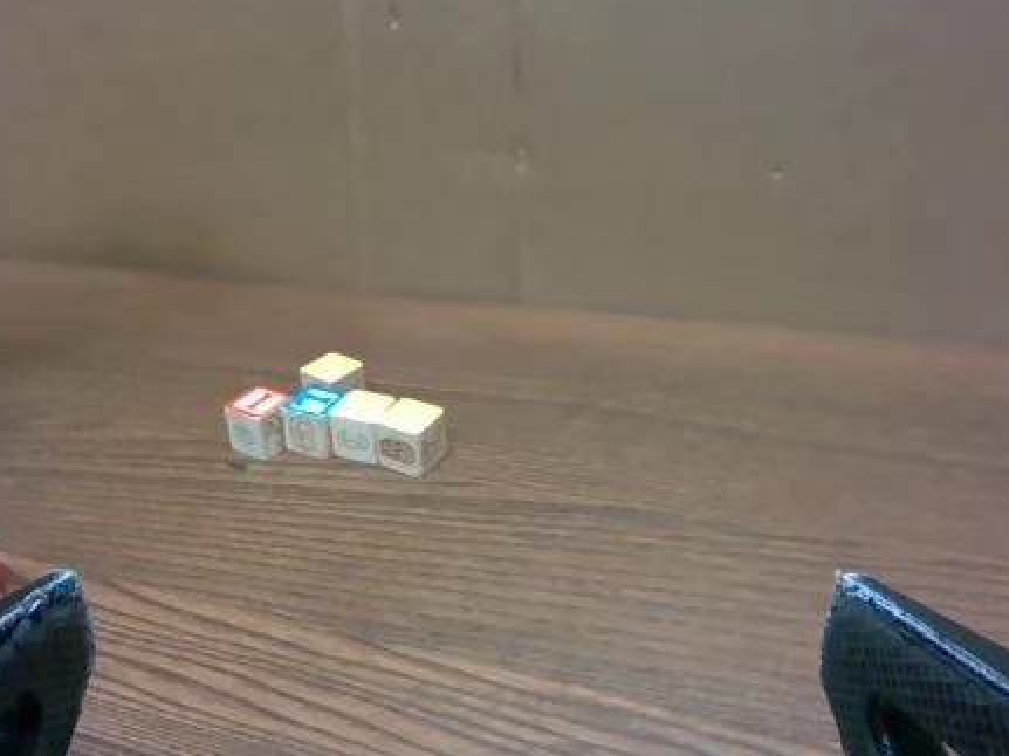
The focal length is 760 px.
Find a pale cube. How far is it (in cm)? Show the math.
Pixel: (408, 429)
Edge pixels: (412, 399), (412, 476)
Size in the image = 476 − 399 = 77 px
Actual size ≈ 4.4 cm
Depth = focal length × actual size / size in the image = 760 × 4.4 / 77 = 43.4 cm
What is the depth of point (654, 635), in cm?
32.3
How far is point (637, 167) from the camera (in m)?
0.572
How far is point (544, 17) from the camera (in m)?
0.550
